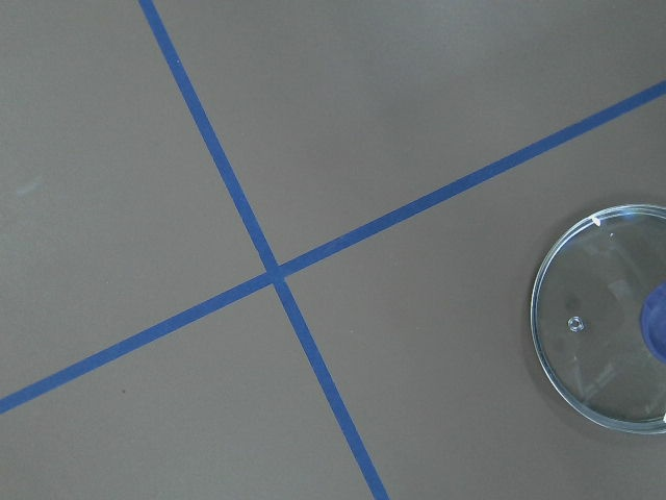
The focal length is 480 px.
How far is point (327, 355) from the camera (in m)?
0.365
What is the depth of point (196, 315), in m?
0.364
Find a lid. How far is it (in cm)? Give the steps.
Pixel: (599, 285)
Edges: (598, 213), (598, 422)
Size in pixels = 422 - 213 = 209 px
True size ≈ 16.0 cm
Depth = focal length * true size / size in pixels = 480 * 16.0 / 209 = 36.7 cm
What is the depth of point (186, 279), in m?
0.365
